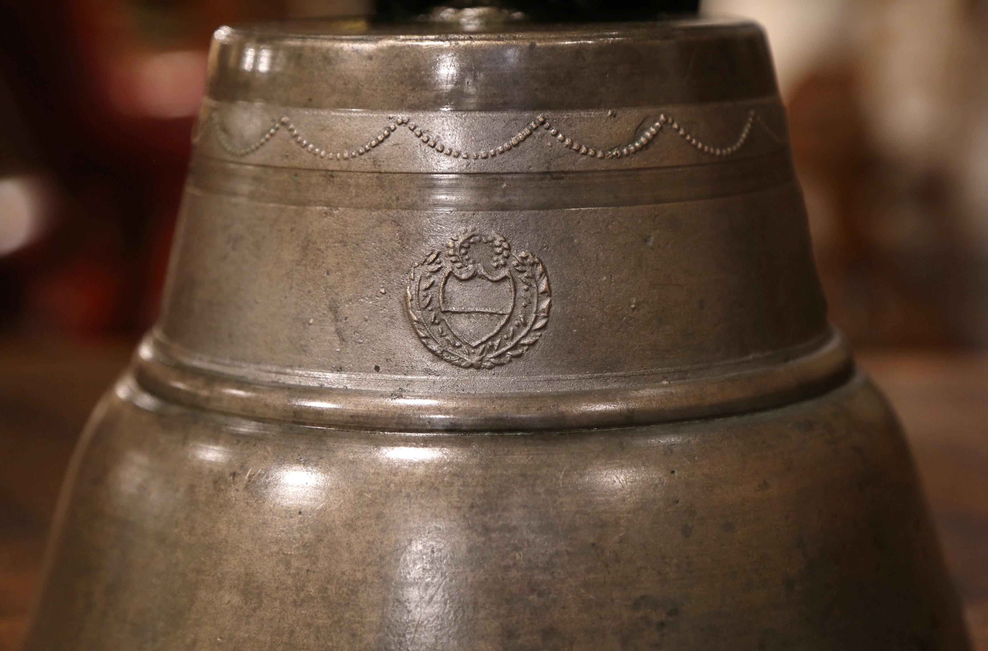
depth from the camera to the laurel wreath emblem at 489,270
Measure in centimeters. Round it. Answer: 44 cm
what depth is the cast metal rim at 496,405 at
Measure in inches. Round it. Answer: 17 in
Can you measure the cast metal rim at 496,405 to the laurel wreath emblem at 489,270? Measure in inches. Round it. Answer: 1 in
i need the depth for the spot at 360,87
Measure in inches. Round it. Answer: 18 in
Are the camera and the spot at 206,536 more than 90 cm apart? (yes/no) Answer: no
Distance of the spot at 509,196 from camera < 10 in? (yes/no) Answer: no
